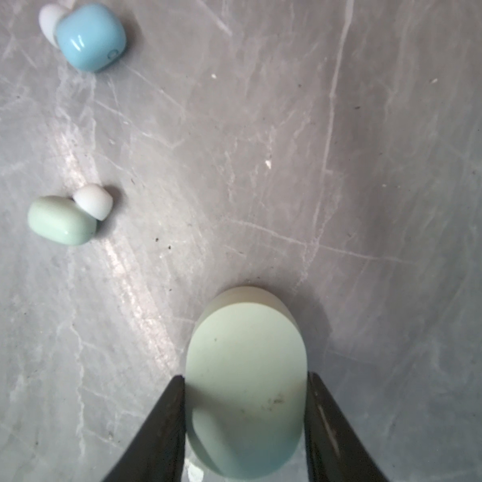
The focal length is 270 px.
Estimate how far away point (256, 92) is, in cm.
10.2
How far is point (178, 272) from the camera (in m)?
0.108
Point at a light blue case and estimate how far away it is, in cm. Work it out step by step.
Pixel: (90, 34)
Opposite edges: (64, 55), (118, 20)
Size in the image = √((118 − 64)² + (55 − 20)²) = 64 px
True size ≈ 2.1 cm
Depth = focal length × true size ÷ size in the image = 270 × 2.1 ÷ 64 = 8.9 cm
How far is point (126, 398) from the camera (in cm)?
11.3
